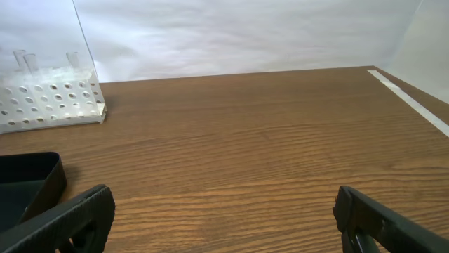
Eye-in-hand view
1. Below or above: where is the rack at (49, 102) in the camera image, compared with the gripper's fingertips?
Above
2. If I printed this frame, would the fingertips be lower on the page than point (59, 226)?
No
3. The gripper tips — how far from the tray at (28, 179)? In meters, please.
0.338 m
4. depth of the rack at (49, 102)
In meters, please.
0.391 m
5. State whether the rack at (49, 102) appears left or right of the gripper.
Left
